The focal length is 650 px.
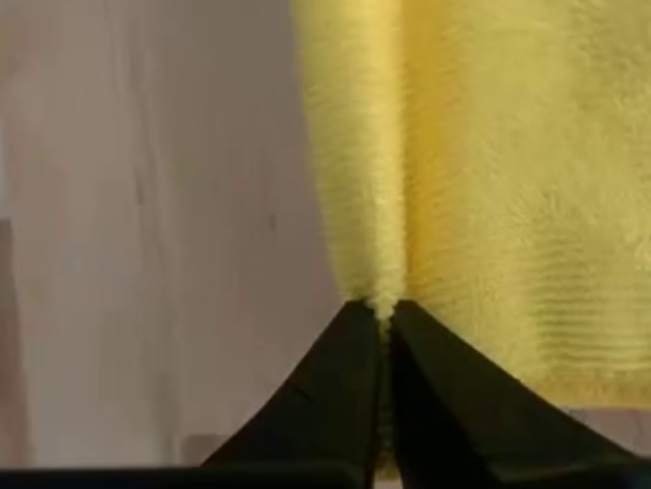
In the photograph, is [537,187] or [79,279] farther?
[79,279]

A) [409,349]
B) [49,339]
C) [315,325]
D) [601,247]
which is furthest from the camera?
[49,339]

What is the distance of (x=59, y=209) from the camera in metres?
0.156

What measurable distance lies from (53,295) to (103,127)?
0.043 m

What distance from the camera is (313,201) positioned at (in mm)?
137

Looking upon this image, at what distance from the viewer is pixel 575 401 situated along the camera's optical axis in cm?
11.6

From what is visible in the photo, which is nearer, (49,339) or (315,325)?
(315,325)

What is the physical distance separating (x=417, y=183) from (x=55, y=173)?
0.092 metres

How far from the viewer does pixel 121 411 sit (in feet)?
0.502

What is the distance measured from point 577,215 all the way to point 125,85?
103 millimetres

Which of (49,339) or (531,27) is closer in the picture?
(531,27)

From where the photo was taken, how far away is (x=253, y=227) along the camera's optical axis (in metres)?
0.141

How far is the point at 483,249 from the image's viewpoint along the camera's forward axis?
114 millimetres

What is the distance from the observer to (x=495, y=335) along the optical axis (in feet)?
0.372

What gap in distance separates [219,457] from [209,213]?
0.291 feet

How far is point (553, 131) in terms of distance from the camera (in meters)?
0.114

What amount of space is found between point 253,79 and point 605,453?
105 millimetres

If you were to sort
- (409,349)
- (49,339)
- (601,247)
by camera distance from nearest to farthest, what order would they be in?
(409,349) → (601,247) → (49,339)

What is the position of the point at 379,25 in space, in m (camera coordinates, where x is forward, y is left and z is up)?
(0.116, -0.010, 0.040)

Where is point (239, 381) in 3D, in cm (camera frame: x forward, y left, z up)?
(14.4, 1.9, -3.0)

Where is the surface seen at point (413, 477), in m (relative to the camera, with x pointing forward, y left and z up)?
(0.085, -0.011, -0.030)

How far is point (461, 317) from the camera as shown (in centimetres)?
11.4

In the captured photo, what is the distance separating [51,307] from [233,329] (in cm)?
4.9
